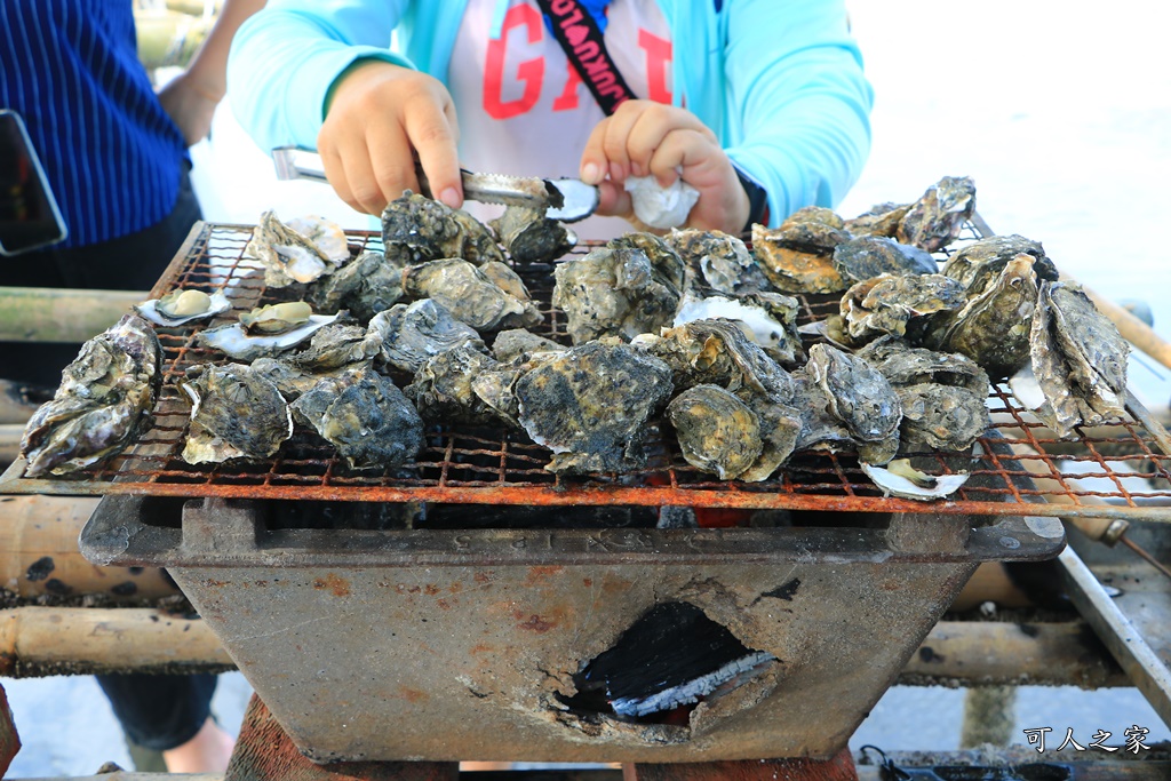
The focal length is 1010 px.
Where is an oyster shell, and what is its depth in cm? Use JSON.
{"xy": [97, 401], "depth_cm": 48.7}
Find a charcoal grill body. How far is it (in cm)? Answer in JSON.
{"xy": [552, 616], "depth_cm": 51.4}
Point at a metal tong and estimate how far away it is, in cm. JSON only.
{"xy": [475, 186], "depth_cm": 70.5}
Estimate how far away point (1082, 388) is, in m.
0.511
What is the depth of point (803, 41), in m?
0.901
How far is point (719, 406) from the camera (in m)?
0.482
